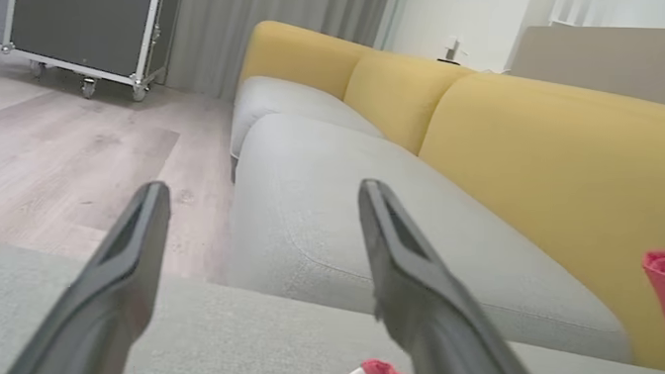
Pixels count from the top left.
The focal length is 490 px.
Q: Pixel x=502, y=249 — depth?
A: About 34 inches from the camera.
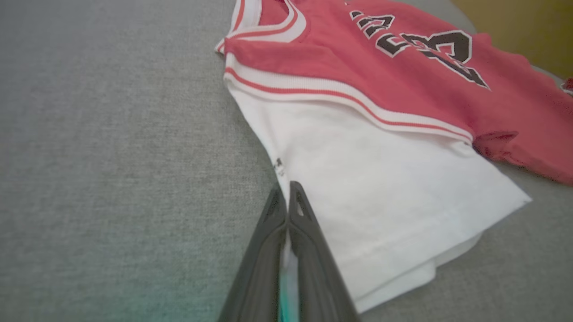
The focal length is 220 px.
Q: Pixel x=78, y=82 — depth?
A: About 4 inches from the camera.
